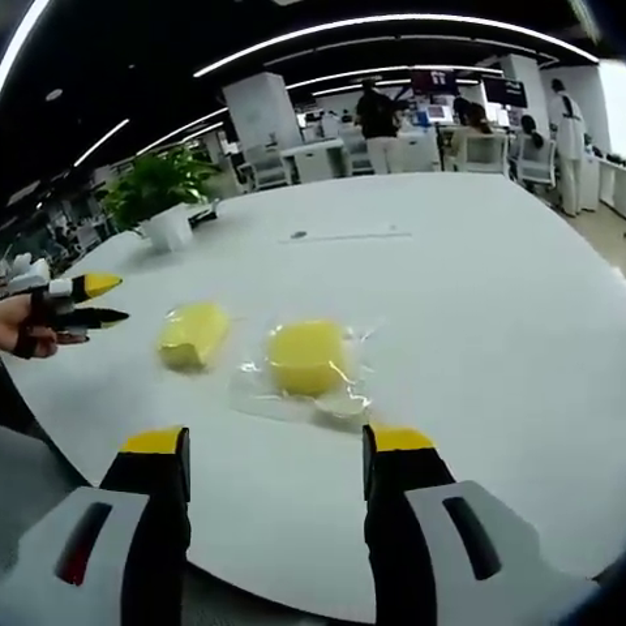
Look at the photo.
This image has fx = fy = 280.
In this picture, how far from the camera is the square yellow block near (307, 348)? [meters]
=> Roughly 0.267 meters.
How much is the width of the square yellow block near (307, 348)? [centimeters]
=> Approximately 7.2 centimeters.
